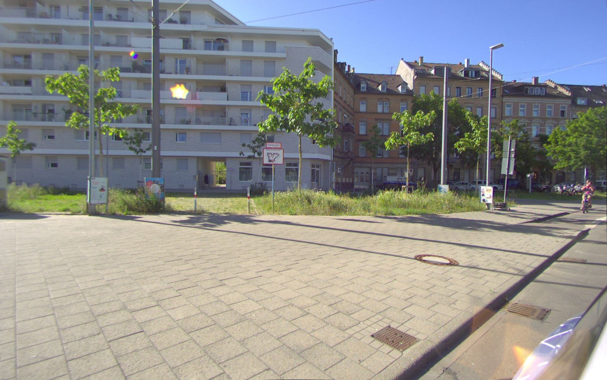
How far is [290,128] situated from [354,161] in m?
41.2

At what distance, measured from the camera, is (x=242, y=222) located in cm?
916

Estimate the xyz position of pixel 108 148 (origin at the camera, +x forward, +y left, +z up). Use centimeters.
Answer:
(3604, 2195, 417)

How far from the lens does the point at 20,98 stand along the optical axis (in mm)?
34870

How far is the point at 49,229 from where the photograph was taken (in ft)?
25.2

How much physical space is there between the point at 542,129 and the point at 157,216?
6644cm

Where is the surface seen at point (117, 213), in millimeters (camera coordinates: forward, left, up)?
(10782, 6251, -900)

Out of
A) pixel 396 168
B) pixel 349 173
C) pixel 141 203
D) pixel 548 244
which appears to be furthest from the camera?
pixel 396 168

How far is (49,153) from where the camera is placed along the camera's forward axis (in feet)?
118

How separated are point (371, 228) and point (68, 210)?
35.9 ft

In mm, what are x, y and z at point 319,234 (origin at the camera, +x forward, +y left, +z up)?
(7688, -489, -1140)

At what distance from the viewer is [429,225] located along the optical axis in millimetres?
9876

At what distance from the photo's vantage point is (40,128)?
117ft

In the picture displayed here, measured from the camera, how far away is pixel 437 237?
309 inches

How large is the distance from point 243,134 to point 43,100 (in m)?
22.6

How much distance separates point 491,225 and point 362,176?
142ft

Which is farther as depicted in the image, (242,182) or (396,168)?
(396,168)

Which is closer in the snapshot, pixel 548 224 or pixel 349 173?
pixel 548 224

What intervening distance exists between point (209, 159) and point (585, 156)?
1697 inches

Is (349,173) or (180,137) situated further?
(349,173)

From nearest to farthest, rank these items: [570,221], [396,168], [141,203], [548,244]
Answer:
[548,244] → [141,203] → [570,221] → [396,168]

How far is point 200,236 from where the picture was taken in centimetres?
710

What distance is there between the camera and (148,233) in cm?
731
